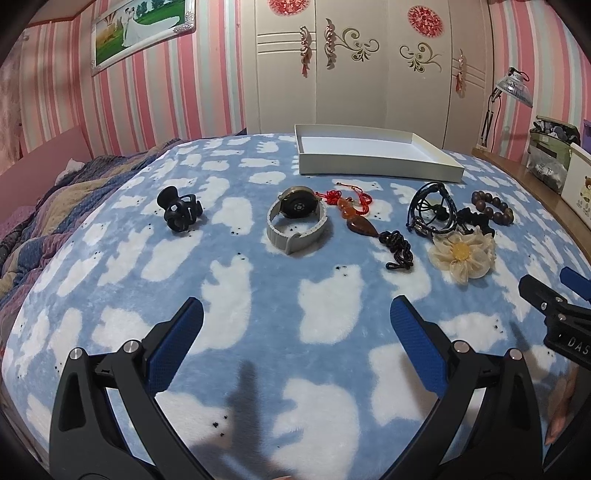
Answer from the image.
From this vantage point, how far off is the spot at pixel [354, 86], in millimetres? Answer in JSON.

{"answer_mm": 996}

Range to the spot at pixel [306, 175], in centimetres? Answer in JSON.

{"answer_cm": 35.8}

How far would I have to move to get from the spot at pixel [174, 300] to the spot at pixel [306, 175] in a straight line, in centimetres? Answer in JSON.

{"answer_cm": 27.1}

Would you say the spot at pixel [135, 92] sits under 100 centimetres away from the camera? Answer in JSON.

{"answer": false}

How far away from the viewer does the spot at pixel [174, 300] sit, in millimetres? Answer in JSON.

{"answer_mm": 170}

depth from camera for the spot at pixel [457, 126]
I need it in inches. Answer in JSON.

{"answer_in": 40.3}

